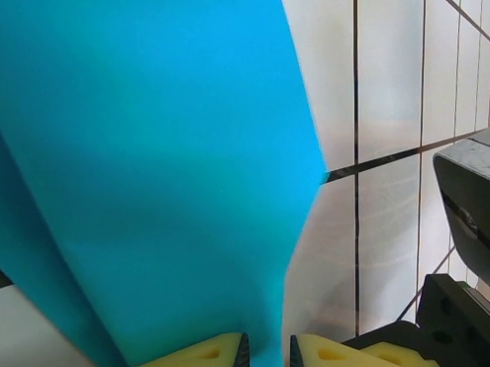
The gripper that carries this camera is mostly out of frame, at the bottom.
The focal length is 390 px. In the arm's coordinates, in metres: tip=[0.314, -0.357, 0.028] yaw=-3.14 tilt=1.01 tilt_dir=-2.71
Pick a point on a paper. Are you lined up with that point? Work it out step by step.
Paper: at (147, 147)
Where the gripper would land if it went straight down: (257, 347)
Gap right in the picture ~ -0.029 m
Gap up in the picture ~ 0.047 m
Picture right, in the arm's axes = (cos(yaw), sin(yaw)) = (cos(-3.14), sin(-3.14)) = (-1.000, -0.002)
Picture up, in the arm's axes = (-sin(yaw), cos(yaw)) = (0.002, -1.000)
Move = gap right * picture right + gap up * picture up = -0.029 * (-1.000, -0.002) + 0.047 * (0.002, -1.000) = (0.029, -0.047) m
Goal = tip + move = (0.314, -0.357) + (0.029, -0.047) = (0.343, -0.404) m
Distance to move = sqrt(0.029**2 + (-0.047)**2) = 0.055 m
Lined up (within 0.02 m)? 0.055 >= 0.02, so no
